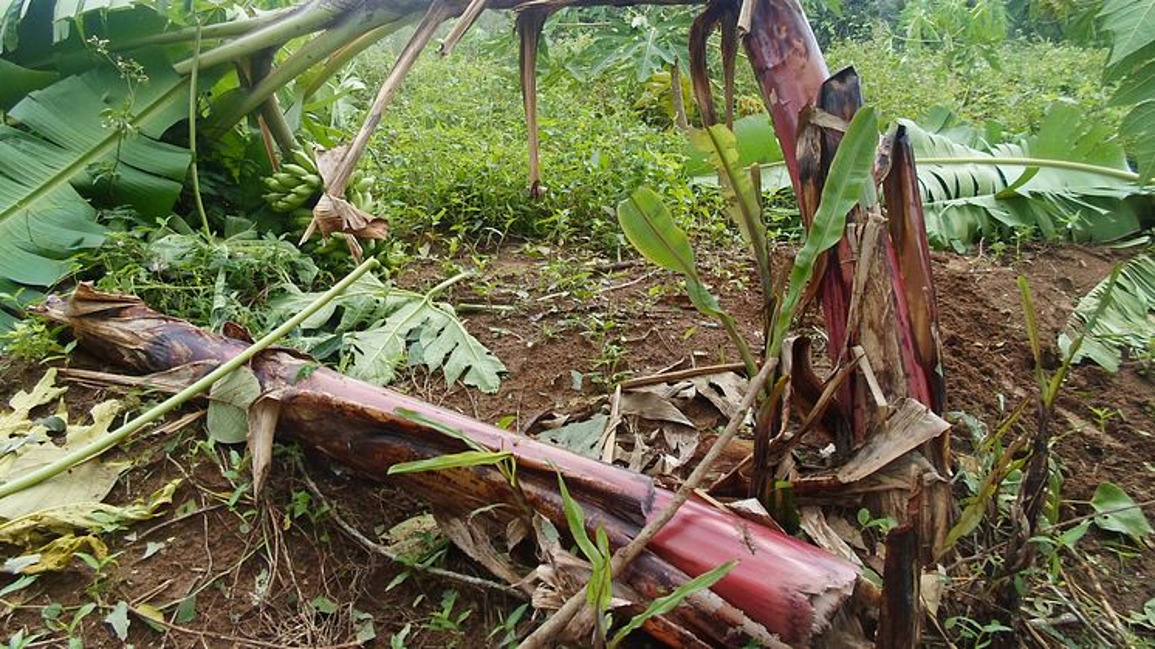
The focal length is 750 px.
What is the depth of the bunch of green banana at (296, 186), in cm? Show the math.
Endpoints: (268, 205), (314, 168)
Physical size ≈ 17.2 cm
Apparent size = √((314 − 268)² + (205 − 168)²) = 59 px
Depth = focal length × physical size / apparent size = 750 × 17.2 / 59 = 218.6 cm
